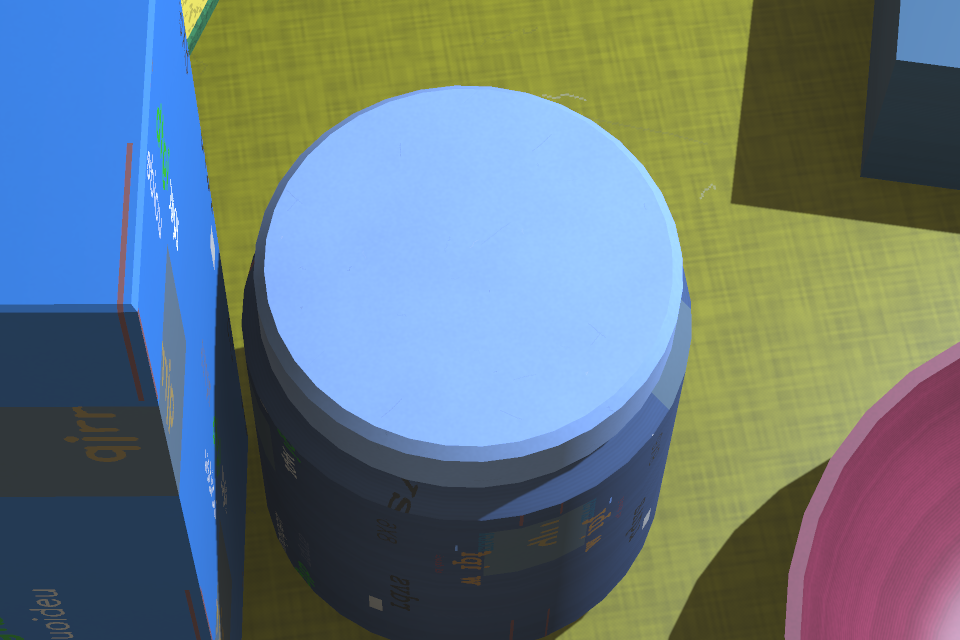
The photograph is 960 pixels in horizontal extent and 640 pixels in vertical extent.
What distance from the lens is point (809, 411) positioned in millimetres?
524

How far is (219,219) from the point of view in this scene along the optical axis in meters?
0.543

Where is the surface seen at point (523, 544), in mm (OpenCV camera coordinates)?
(8, 41, 443)

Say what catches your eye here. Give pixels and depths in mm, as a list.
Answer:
- jar [465,363]: 422 mm

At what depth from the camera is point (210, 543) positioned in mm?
424

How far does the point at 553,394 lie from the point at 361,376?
3.3 cm

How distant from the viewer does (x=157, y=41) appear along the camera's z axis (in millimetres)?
341

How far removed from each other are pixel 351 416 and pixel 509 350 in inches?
1.19

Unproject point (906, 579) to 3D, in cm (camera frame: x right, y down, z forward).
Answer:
(8.7, 5.3, 49.4)

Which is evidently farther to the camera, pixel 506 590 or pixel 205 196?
pixel 506 590

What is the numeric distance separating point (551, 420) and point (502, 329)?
0.77 inches

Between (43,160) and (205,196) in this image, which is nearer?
(43,160)

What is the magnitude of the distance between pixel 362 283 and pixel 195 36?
0.152 metres

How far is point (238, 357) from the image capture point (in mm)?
527

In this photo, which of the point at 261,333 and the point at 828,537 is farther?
the point at 828,537

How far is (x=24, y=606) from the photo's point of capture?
1.343 feet

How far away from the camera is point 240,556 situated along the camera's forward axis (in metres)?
0.494

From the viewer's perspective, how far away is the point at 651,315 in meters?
0.427
